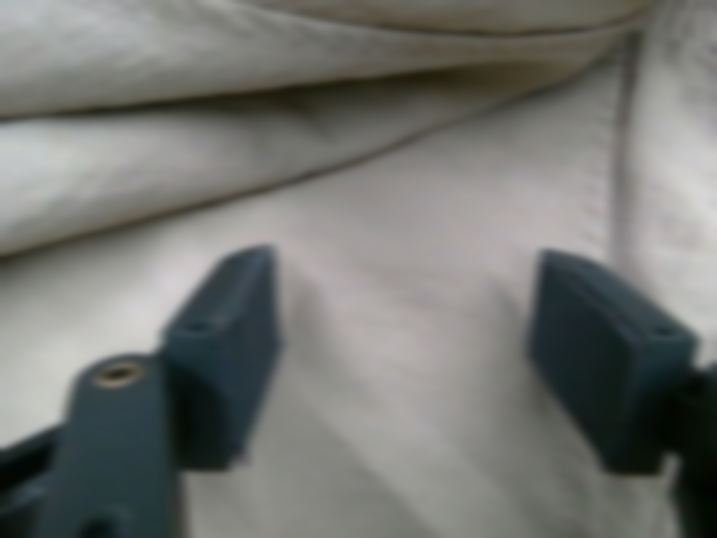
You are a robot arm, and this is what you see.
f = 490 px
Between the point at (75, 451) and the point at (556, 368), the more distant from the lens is the point at (556, 368).
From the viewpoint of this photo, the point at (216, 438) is 7.5 cm away.
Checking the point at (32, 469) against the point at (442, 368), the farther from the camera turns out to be the point at (442, 368).
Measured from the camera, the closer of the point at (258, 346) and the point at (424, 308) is the point at (258, 346).
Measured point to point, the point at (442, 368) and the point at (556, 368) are 4.1 cm apart.
